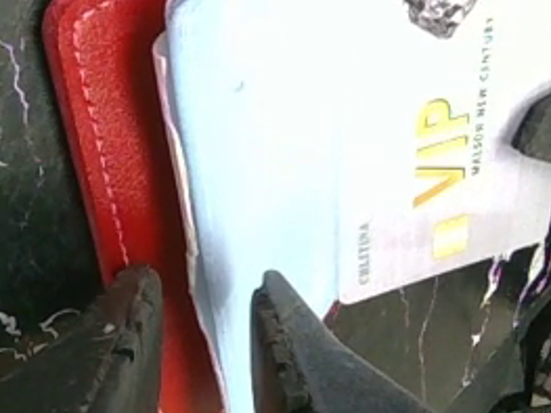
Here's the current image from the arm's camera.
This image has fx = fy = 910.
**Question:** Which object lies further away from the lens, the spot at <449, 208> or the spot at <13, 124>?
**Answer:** spot at <449, 208>

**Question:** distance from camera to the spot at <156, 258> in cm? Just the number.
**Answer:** 14.6

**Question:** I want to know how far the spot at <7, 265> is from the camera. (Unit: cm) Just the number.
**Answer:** 12.7

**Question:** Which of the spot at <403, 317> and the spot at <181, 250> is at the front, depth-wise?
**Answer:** spot at <181, 250>

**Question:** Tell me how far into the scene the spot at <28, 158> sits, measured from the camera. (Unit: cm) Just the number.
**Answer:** 12.3

